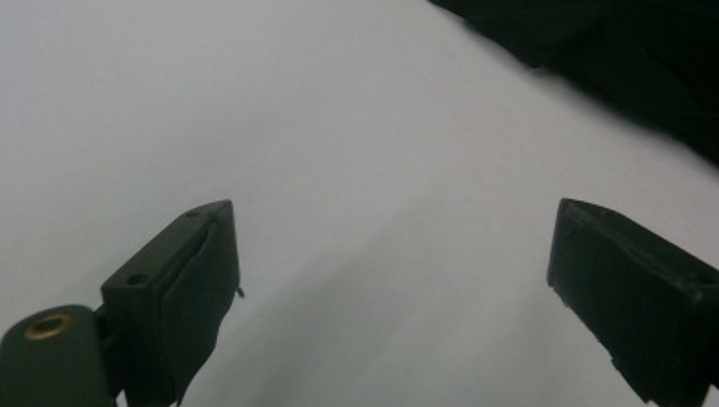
The camera sees the garment seen at (626,32) at a depth of 202 millimetres.
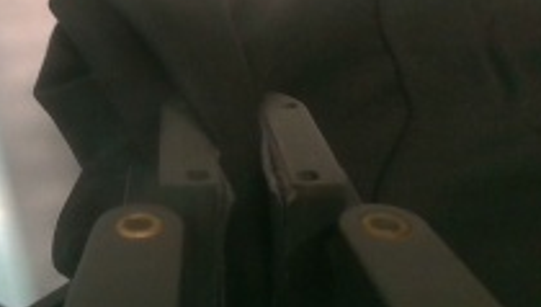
The camera sees point (168,29) at a depth of 106 millimetres.
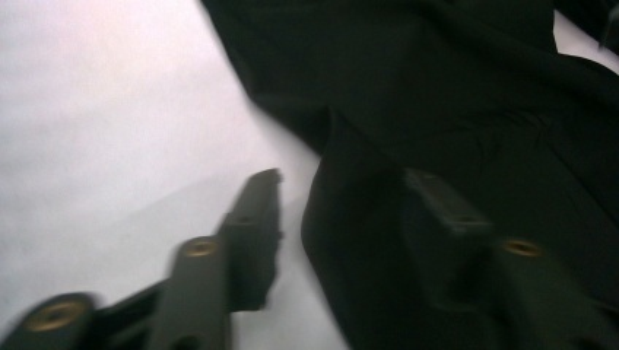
The camera sees the shorts seen at (454,110) at a depth of 159 millimetres.
